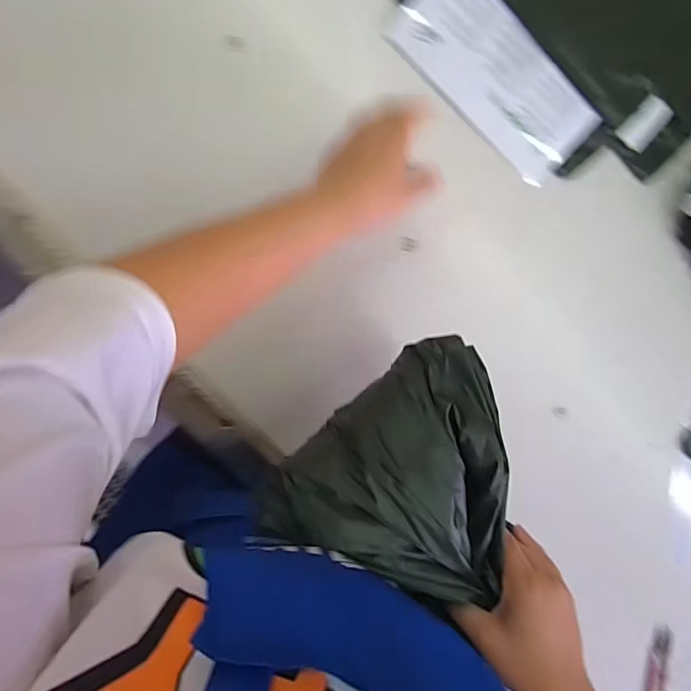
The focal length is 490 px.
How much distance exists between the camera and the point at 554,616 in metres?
0.369

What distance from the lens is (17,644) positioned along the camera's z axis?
0.557 ft

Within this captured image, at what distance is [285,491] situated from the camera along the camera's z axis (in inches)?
14.07

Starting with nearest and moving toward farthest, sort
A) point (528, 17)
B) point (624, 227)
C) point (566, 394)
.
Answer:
point (528, 17), point (624, 227), point (566, 394)

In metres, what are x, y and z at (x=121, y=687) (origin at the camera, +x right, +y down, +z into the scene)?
(-0.078, 0.121, 0.183)

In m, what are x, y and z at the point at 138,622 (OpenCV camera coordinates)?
(-0.083, 0.111, 0.207)

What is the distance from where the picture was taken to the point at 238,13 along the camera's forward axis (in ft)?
1.658

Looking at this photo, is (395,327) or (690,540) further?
(690,540)

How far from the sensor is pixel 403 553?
366 mm

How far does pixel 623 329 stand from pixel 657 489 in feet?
0.666

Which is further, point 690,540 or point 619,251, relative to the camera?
point 690,540

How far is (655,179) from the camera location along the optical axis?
50.1 centimetres

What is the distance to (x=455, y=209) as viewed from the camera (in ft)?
1.616

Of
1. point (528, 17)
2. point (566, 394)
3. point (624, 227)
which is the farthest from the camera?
point (566, 394)

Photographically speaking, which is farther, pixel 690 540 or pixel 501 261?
pixel 690 540

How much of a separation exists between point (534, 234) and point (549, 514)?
1.108 ft

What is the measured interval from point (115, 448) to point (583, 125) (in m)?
0.510

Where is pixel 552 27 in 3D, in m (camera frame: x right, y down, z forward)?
(0.207, -0.318, 0.470)

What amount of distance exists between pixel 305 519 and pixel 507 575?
0.168m

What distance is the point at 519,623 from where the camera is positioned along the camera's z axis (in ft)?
1.192

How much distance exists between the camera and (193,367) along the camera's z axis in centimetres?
48.9

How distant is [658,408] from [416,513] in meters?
0.383

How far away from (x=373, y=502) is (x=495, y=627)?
13.9cm
